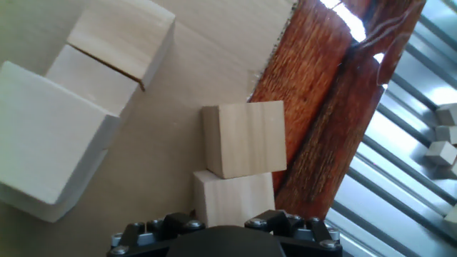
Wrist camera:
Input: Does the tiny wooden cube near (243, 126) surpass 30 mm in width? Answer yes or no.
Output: Yes.
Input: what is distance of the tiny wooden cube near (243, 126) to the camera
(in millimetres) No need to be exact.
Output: That's 265 mm.
